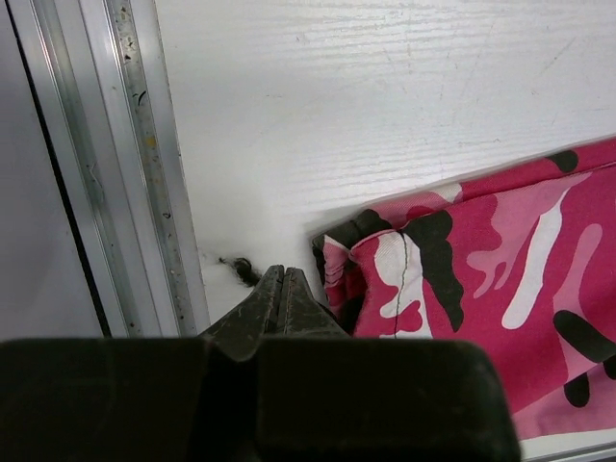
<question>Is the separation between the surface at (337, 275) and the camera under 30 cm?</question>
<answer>yes</answer>
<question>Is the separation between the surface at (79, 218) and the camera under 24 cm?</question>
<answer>yes</answer>
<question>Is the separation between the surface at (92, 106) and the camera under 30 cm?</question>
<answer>yes</answer>
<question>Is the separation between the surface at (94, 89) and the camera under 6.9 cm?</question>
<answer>no</answer>
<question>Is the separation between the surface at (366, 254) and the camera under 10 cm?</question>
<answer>no</answer>
